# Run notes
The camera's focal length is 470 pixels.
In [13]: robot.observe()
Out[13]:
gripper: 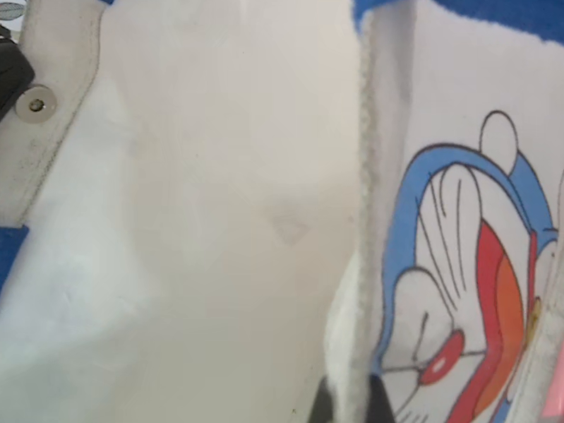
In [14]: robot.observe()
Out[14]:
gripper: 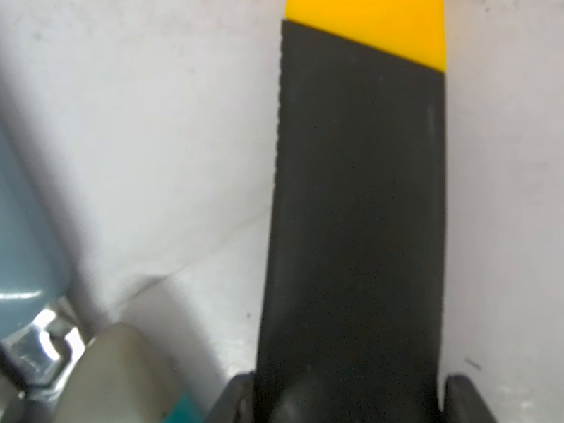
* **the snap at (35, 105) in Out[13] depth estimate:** 193 mm
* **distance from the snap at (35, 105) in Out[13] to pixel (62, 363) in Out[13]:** 99 mm
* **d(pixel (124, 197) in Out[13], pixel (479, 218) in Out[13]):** 154 mm
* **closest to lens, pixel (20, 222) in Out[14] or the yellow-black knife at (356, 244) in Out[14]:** The yellow-black knife at (356, 244) in Out[14]
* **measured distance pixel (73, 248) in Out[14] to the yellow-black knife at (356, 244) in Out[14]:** 66 mm
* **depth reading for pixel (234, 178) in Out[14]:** 101 mm
